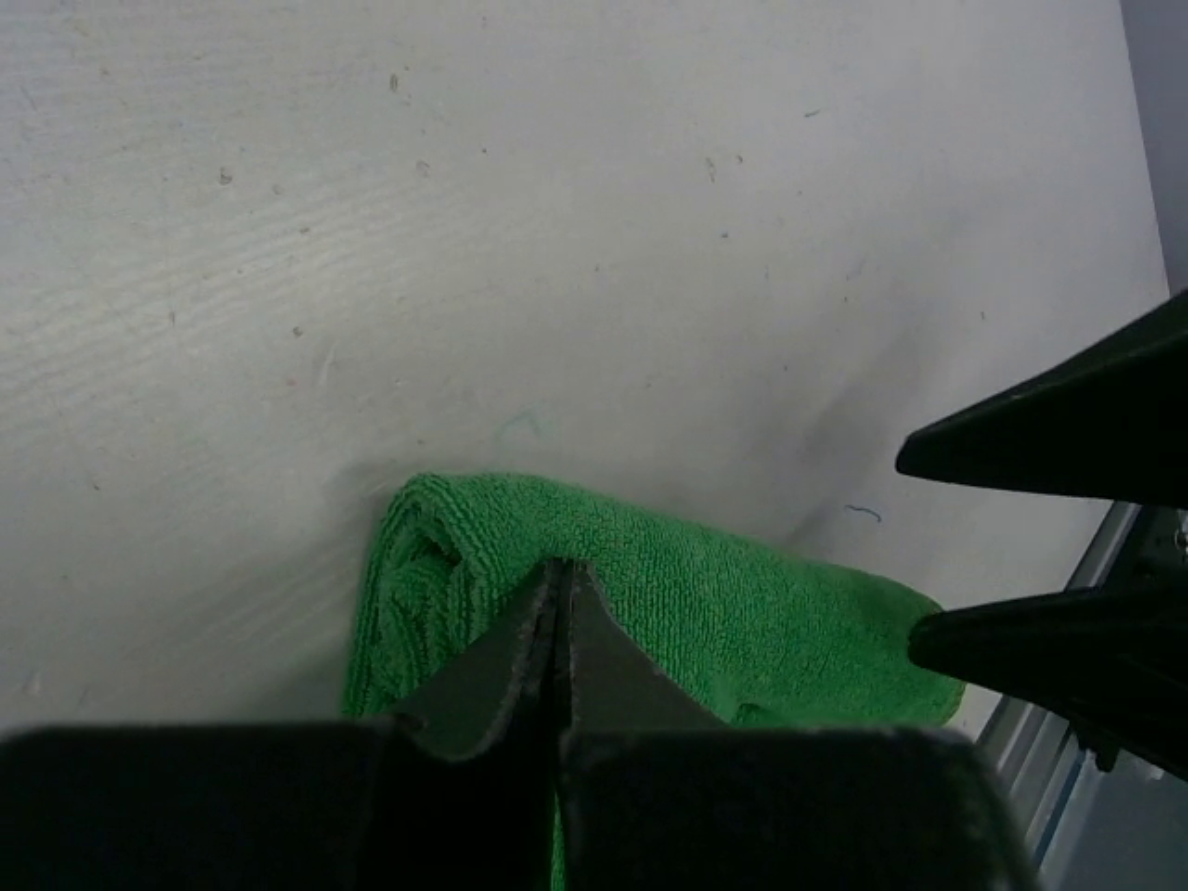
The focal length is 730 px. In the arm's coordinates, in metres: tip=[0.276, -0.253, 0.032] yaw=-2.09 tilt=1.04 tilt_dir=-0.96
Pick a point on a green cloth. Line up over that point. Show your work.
Green cloth: at (773, 639)
Going straight down, the gripper lands at: (501, 560)
Gap right in the picture ≈ 0.049 m
Gap up in the picture ≈ -0.018 m
Picture right, in the arm's axes = (cos(yaw), sin(yaw)) = (cos(-2.09), sin(-2.09)) = (-0.496, -0.868)
Picture up, in the arm's axes = (-sin(yaw), cos(yaw)) = (0.868, -0.496)
Move = gap right × picture right + gap up × picture up = 0.049 × (-0.496, -0.868) + (-0.018) × (0.868, -0.496) = (-0.040, -0.034) m
Goal = tip + move = (0.276, -0.253) + (-0.040, -0.034) = (0.236, -0.287) m
Length of the move = √((-0.040)² + (-0.034)²) = 0.052 m
Lined up already (within 0.02 m)? 0.052 ≥ 0.02, so no
